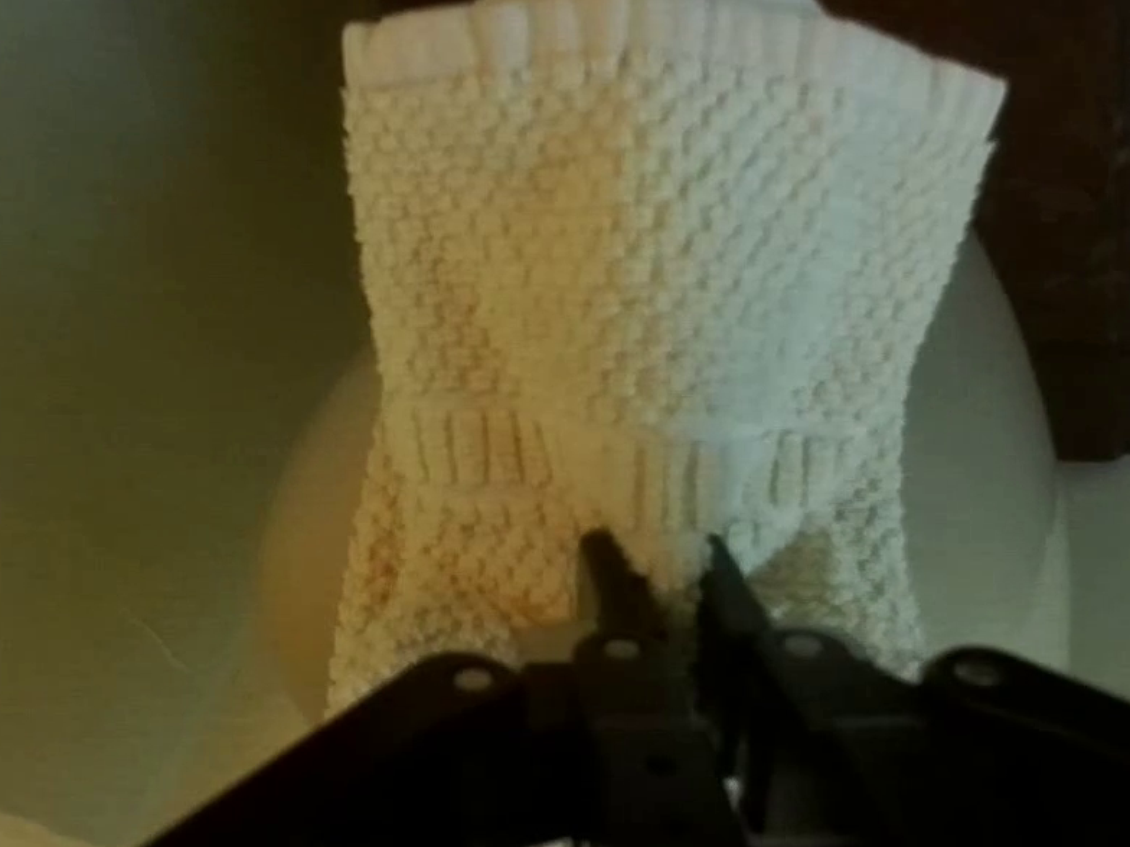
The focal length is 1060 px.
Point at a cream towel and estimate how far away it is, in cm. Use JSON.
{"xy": [665, 169], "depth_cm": 14.3}
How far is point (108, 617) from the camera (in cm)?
51.8
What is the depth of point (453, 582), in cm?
17.0
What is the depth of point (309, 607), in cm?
29.2
